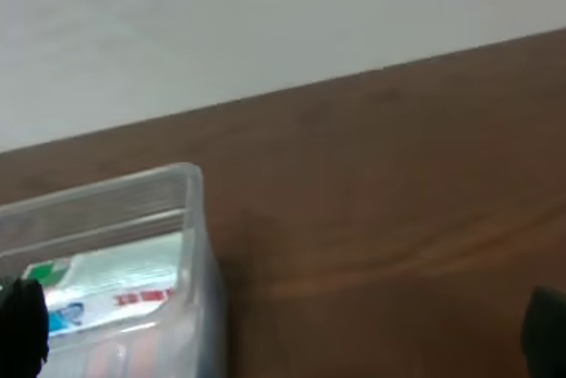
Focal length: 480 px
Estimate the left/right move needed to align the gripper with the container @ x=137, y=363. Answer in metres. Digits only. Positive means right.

-0.07

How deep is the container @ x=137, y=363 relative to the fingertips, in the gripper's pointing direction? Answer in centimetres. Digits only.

10

